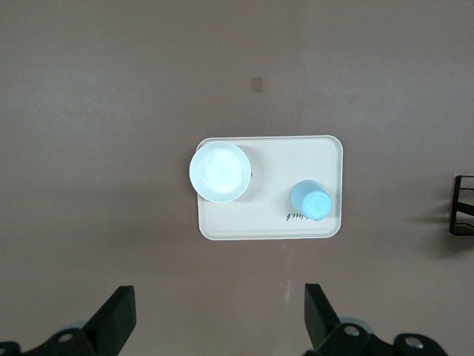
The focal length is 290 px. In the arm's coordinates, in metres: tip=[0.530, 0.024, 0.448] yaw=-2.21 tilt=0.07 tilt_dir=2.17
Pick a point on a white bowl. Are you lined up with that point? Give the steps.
White bowl: at (219, 172)
Spot straight below the gripper: (239, 178)
Gap right in the picture ≈ -0.041 m
Gap up in the picture ≈ 0.013 m
Picture right, in the arm's axes = (cos(yaw), sin(yaw)) = (cos(-2.21), sin(-2.21)) = (-0.597, -0.803)
Picture up, in the arm's axes = (-sin(yaw), cos(yaw)) = (0.803, -0.597)
Move = gap right × picture right + gap up × picture up = -0.041 × (-0.597, -0.803) + 0.013 × (0.803, -0.597) = (0.035, 0.025) m
Target = tip + move = (0.530, 0.024) + (0.035, 0.025) = (0.565, 0.049) m
Distance to move = √(0.035² + 0.025²) = 0.043 m
Lined up (within 0.02 m)? 0.043 ≥ 0.02, so no
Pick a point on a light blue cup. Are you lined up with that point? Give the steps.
Light blue cup: at (311, 200)
Spot straight below the gripper: (239, 178)
Gap right in the picture ≈ 0.132 m
Gap up in the picture ≈ -0.032 m
Picture right, in the arm's axes = (cos(yaw), sin(yaw)) = (cos(-2.21), sin(-2.21)) = (-0.597, -0.803)
Picture up, in the arm's axes = (-sin(yaw), cos(yaw)) = (0.803, -0.597)
Move = gap right × picture right + gap up × picture up = 0.132 × (-0.597, -0.803) + (-0.032) × (0.803, -0.597) = (-0.105, -0.087) m
Target = tip + move = (0.530, 0.024) + (-0.105, -0.087) = (0.425, -0.063) m
Distance to move = √((-0.105)² + (-0.087)²) = 0.136 m
Lined up (within 0.02 m)? 0.136 ≥ 0.02, so no
